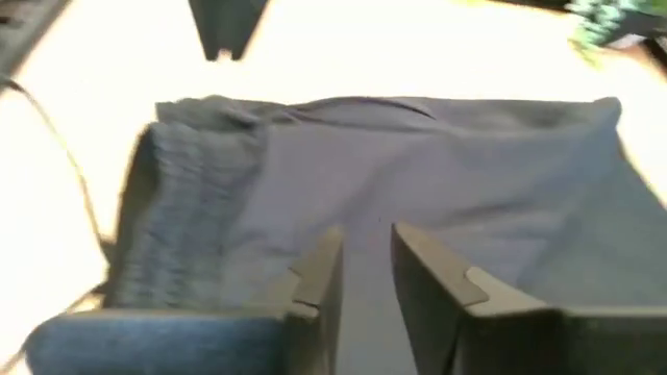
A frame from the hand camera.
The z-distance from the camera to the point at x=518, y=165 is 29.7 cm.
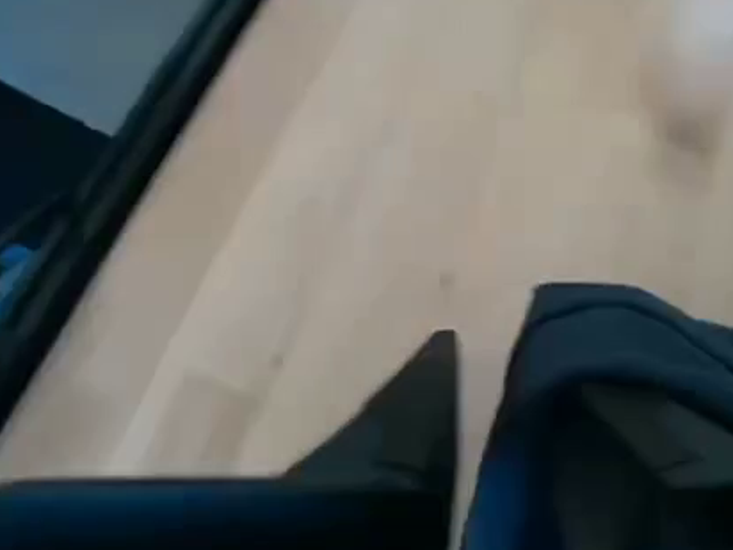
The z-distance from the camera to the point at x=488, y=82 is 26.7 cm.
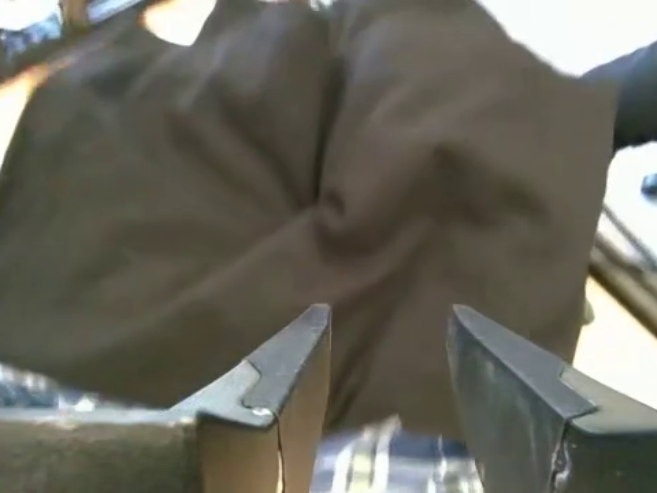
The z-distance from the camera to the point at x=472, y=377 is 8.6 cm.
